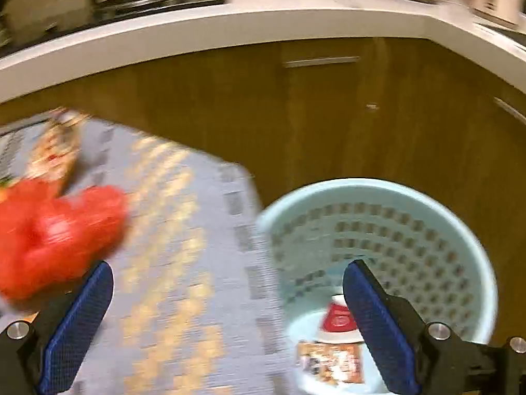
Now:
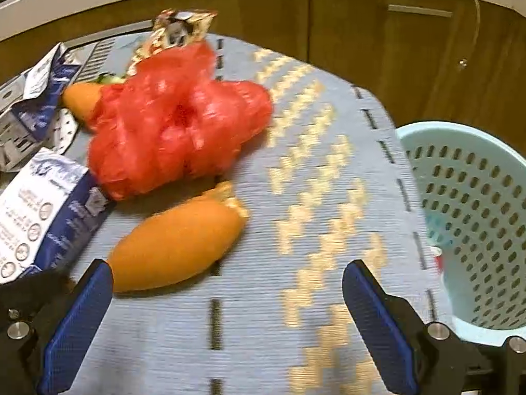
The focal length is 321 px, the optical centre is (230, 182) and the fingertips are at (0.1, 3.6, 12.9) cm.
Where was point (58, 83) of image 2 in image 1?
out of view
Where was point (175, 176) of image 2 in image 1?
[41, 285]
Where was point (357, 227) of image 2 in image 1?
[195, 321]
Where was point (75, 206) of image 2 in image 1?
out of view
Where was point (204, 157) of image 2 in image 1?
[58, 270]
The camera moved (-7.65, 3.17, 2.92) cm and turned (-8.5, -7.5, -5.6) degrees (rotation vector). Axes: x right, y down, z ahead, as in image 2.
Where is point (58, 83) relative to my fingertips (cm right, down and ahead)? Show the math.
In image 1: out of view, so can't triangulate
Depth ≈ 25.4 cm
Right of the camera ≈ -15.7 cm
Down from the camera ≈ -9.1 cm
From the fingertips = (right, down, depth) - fingertips = (-15.7, -9.1, 25.4) - (0.1, 3.6, 12.9) = (-15.8, -12.7, 12.5) cm
Between the fingers? no
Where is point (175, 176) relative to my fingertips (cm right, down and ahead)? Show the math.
In image 1: (41, 285)
Lens distortion: too large to triangulate
Depth ≈ 17.3 cm
Right of the camera = (x - centre x) × depth / focal length = (175 - 230) × 17.3 / 321 = -3.0 cm
Down from the camera = (y - centre y) × depth / focal length = (176 - 182) × 17.3 / 321 = -0.3 cm
From the fingertips = (right, down, depth) - fingertips = (-3.0, -0.3, 17.3) - (0.1, 3.6, 12.9) = (-3.1, -3.9, 4.4) cm
Between the fingers? no
